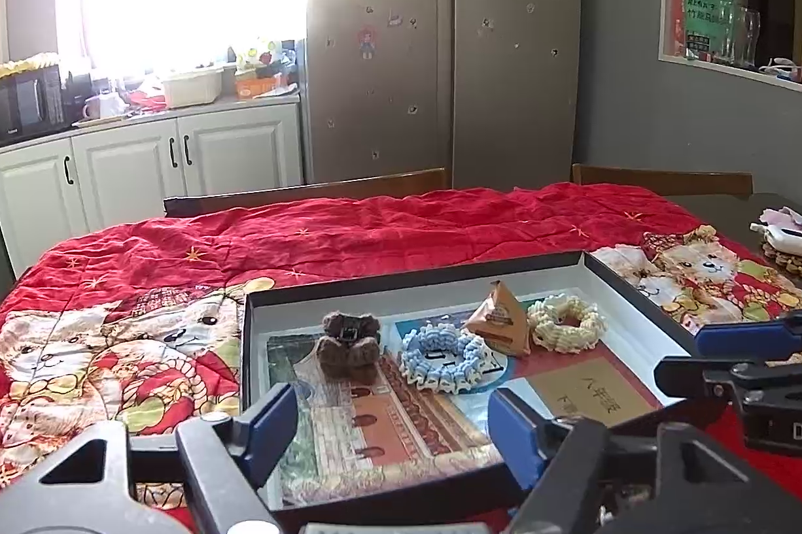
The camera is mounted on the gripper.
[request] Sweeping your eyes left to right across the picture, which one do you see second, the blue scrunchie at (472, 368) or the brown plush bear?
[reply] the blue scrunchie
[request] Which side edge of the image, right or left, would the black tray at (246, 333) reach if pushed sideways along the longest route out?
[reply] right
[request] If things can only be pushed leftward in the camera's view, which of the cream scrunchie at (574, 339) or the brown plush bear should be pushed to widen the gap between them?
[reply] the brown plush bear
